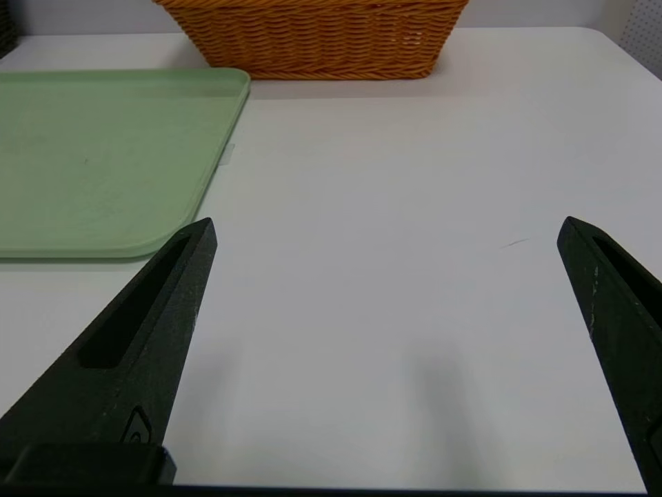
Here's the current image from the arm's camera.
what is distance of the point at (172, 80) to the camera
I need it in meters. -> Roughly 0.46 meters.
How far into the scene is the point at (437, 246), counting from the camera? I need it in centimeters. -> It's roughly 26 centimeters from the lens.
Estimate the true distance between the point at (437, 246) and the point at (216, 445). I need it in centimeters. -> Roughly 16 centimeters.
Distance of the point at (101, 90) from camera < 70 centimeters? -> Yep.
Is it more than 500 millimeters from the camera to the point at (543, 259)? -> Nope.
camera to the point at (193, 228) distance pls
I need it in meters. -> The camera is 0.12 meters from the point at (193, 228).
